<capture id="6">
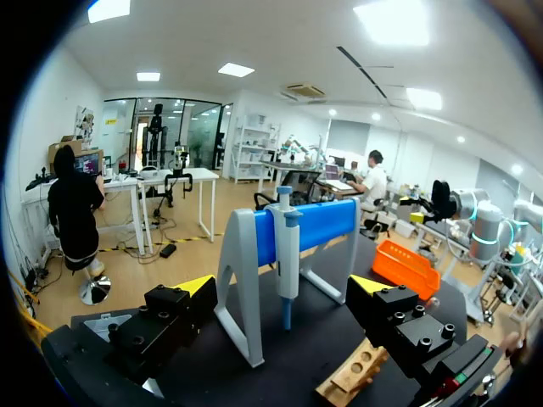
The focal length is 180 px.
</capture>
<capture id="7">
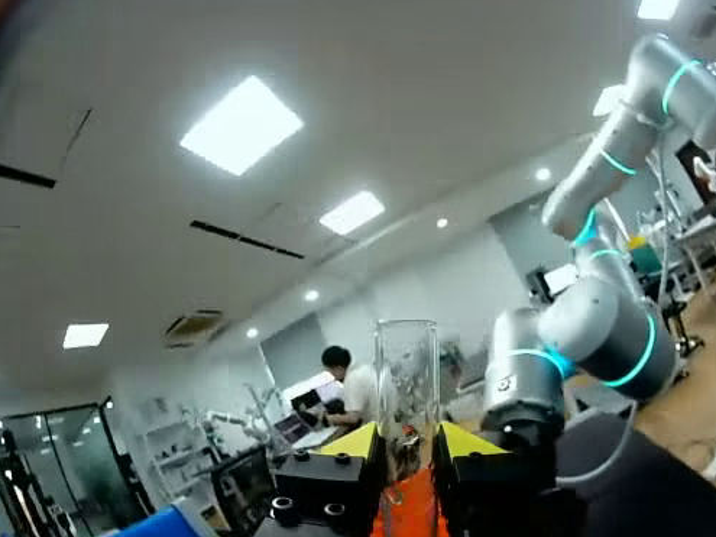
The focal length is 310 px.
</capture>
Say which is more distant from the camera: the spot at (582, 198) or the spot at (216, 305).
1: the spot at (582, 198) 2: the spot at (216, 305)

2

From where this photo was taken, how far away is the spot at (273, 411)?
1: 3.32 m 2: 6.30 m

1

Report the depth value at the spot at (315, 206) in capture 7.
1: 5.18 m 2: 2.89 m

2

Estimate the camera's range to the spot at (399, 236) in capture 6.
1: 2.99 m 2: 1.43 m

1

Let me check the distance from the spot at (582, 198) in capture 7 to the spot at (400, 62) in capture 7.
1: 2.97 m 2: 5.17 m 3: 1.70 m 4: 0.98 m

3

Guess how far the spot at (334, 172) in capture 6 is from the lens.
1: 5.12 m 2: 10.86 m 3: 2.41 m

3

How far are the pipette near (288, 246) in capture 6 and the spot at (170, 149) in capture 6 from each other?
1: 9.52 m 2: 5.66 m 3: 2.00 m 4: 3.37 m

2

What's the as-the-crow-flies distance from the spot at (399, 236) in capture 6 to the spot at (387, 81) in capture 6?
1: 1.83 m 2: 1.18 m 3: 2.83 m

3

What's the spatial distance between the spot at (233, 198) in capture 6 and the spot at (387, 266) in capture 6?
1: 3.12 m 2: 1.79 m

1

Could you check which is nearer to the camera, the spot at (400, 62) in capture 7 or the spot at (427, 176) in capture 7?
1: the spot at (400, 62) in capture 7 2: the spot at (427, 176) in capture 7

1

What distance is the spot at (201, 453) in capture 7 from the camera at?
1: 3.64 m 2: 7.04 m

1

